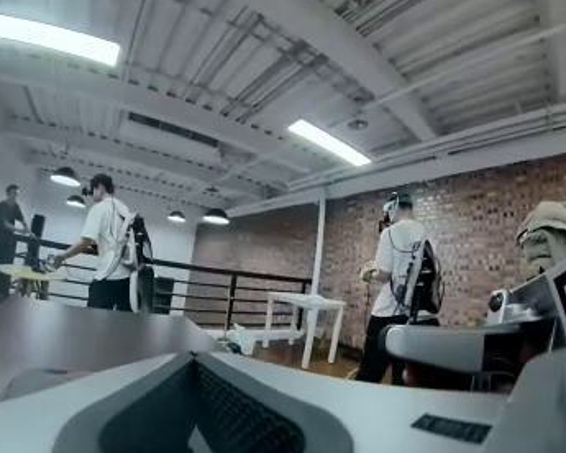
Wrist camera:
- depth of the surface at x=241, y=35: 193 cm
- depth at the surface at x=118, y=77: 222 cm
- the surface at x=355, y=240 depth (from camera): 417 cm
